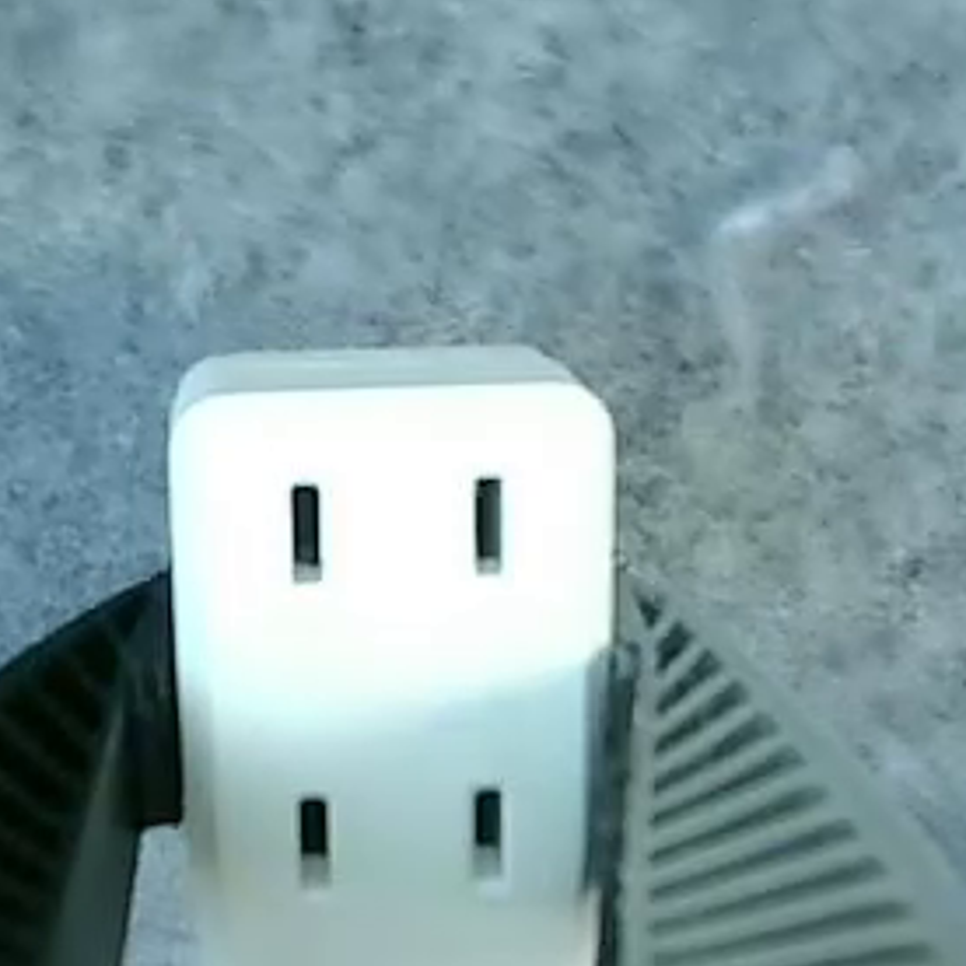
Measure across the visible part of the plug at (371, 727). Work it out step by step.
Actual size: about 3.1 cm
Edges: (182, 732), (595, 723)
Size in pixels = sqrt((595 - 182)^2 + (732 - 723)^2) = 413 px
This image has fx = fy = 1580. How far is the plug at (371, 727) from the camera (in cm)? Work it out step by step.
Depth = focal length * actual size / size in pixels = 1580 * 3.1 / 413 = 11.9 cm
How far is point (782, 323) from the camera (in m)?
0.159
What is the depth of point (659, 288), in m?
0.156
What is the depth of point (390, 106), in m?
0.143
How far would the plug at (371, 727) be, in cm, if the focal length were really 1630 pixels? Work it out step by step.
Depth = focal length * actual size / size in pixels = 1630 * 3.1 / 413 = 12.2 cm
